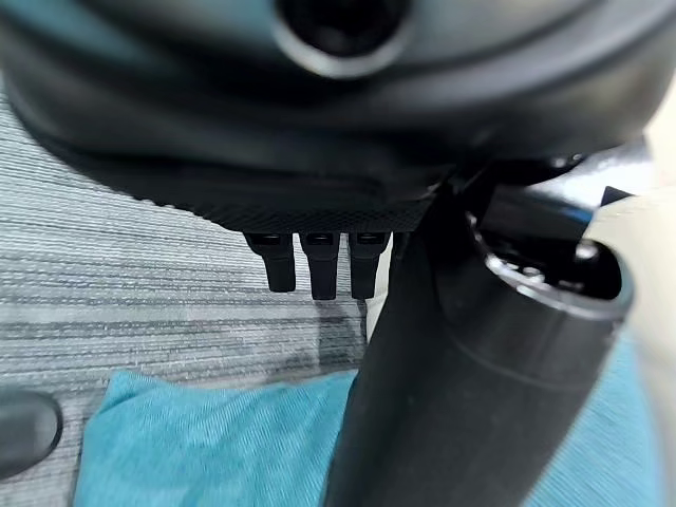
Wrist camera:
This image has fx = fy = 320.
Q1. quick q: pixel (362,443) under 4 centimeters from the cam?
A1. Nope.

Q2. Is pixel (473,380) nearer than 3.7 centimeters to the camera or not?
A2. Nope.

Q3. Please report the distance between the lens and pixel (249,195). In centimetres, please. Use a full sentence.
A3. Measured from the camera, pixel (249,195) is 6.8 centimeters away.

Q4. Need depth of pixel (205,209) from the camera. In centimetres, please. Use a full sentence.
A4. The depth of pixel (205,209) is 7.4 centimeters.

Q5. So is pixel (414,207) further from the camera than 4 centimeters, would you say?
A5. Yep.

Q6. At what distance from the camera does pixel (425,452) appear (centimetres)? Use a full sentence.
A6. From the lens, pixel (425,452) is about 6.5 centimeters away.

